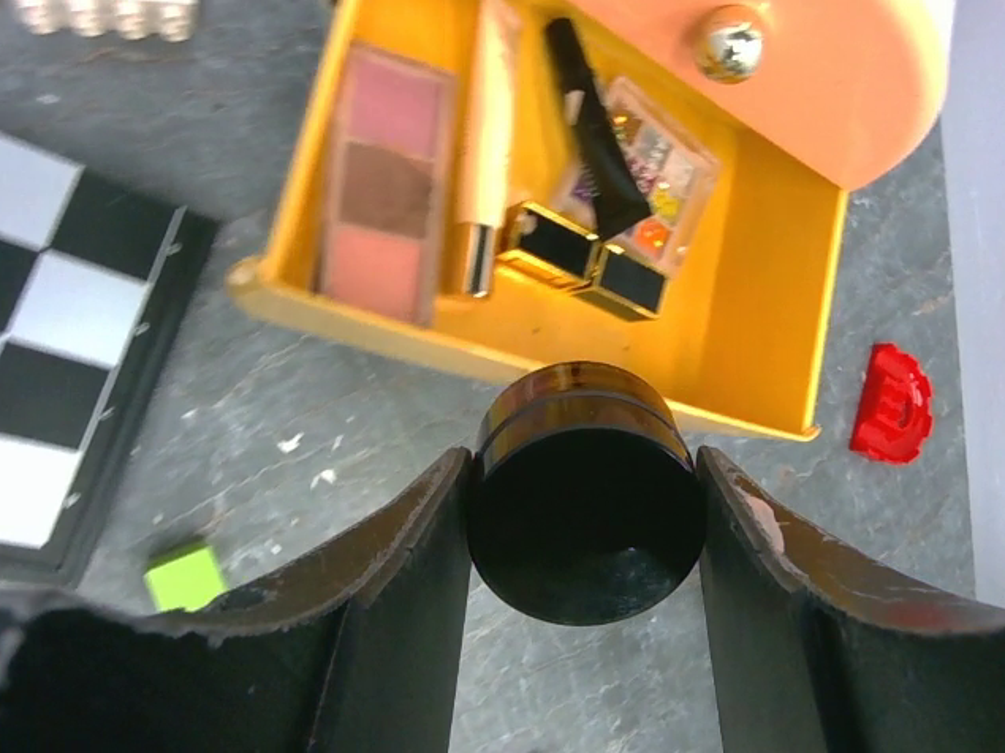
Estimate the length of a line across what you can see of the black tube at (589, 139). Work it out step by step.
Actual span ≈ 9.2 cm
Edges: (546, 36), (626, 228)
Span in the image = sqrt((626 - 546)^2 + (228 - 36)^2) = 208 px
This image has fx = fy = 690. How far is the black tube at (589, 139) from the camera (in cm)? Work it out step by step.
Distance = focal length * actual span / span in the image = 690 * 9.2 / 208 = 30.5 cm
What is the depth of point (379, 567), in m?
0.08
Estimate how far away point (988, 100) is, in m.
0.64
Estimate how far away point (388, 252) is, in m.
0.26
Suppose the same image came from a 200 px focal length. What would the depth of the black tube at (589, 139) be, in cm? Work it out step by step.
Distance = focal length * actual span / span in the image = 200 * 9.2 / 208 = 8.8 cm
